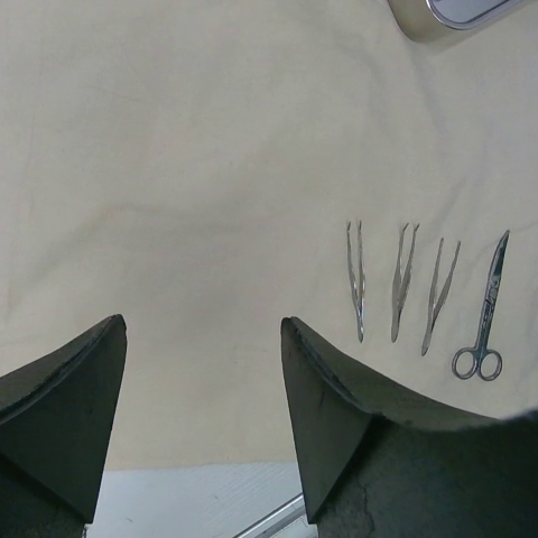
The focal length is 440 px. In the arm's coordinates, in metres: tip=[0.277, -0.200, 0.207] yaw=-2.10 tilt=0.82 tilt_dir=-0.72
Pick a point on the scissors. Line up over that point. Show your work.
Scissors: at (480, 352)
Where the gripper would land: (166, 275)
Error right in the picture ≈ 0.282 m
Error up in the picture ≈ -0.072 m
Picture right, in the arm's axes = (cos(yaw), sin(yaw)) = (cos(-2.10), sin(-2.10)) = (-0.505, -0.863)
Picture up, in the arm's axes = (-sin(yaw), cos(yaw)) = (0.863, -0.505)
Move = error right * picture right + error up * picture up = 0.282 * (-0.505, -0.863) + (-0.072) * (0.863, -0.505) = (-0.205, -0.207) m
Goal = tip + move = (0.277, -0.200) + (-0.205, -0.207) = (0.072, -0.407) m
Distance to move = sqrt((-0.205)^2 + (-0.207)^2) = 0.291 m
Lined up to begin with (within 0.02 m)? 0.291 >= 0.02, so no
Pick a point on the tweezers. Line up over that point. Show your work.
Tweezers: at (399, 290)
Where the gripper would land: (166, 275)
Error right in the picture ≈ 0.196 m
Error up in the picture ≈ -0.014 m
Picture right, in the arm's axes = (cos(yaw), sin(yaw)) = (cos(-2.10), sin(-2.10)) = (-0.505, -0.863)
Picture up, in the arm's axes = (-sin(yaw), cos(yaw)) = (0.863, -0.505)
Move = error right * picture right + error up * picture up = 0.196 * (-0.505, -0.863) + (-0.014) * (0.863, -0.505) = (-0.111, -0.162) m
Goal = tip + move = (0.277, -0.200) + (-0.111, -0.162) = (0.166, -0.362) m
Distance to move = sqrt((-0.111)^2 + (-0.162)^2) = 0.196 m
Lined up to begin with (within 0.02 m)? 0.196 >= 0.02, so no
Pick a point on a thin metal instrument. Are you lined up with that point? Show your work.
Thin metal instrument: at (435, 302)
Where the gripper would land: (166, 275)
Error right in the picture ≈ 0.231 m
Error up in the picture ≈ -0.025 m
Picture right, in the arm's axes = (cos(yaw), sin(yaw)) = (cos(-2.10), sin(-2.10)) = (-0.505, -0.863)
Picture up, in the arm's axes = (-sin(yaw), cos(yaw)) = (0.863, -0.505)
Move = error right * picture right + error up * picture up = 0.231 * (-0.505, -0.863) + (-0.025) * (0.863, -0.505) = (-0.138, -0.187) m
Goal = tip + move = (0.277, -0.200) + (-0.138, -0.187) = (0.139, -0.387) m
Distance to move = sqrt((-0.138)^2 + (-0.187)^2) = 0.232 m
Lined up (within 0.02 m)? 0.232 >= 0.02, so no
